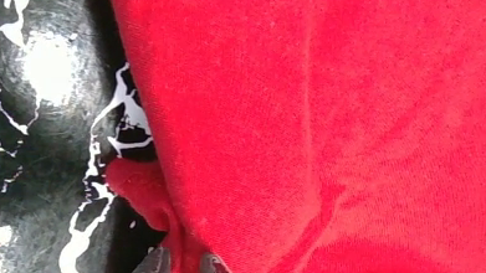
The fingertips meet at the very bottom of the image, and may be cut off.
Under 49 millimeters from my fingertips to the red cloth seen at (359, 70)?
nope

